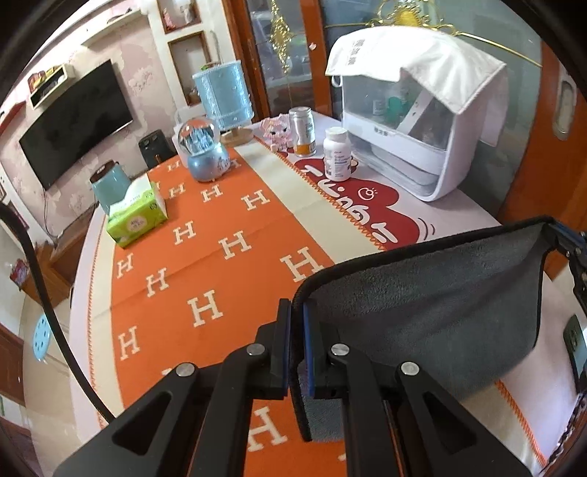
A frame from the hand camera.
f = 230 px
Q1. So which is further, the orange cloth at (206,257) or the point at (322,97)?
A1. the point at (322,97)

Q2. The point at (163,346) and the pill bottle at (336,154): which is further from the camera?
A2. the pill bottle at (336,154)

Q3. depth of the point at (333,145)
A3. 36.5 cm

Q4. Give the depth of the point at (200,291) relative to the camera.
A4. 30.4 cm

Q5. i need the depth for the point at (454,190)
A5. 36.9 cm

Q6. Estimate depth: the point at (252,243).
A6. 34.8 cm

